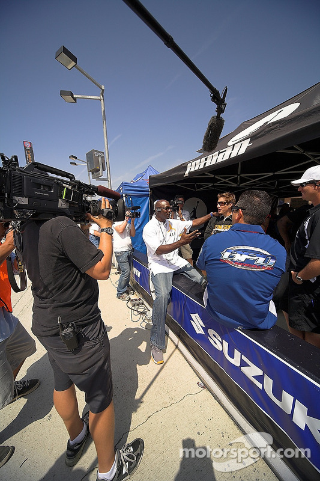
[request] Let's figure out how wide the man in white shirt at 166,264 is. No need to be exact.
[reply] ~0.5 metres
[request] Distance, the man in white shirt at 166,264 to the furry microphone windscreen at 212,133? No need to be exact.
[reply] ~1.2 metres
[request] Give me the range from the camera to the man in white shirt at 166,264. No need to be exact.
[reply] ~1.9 metres
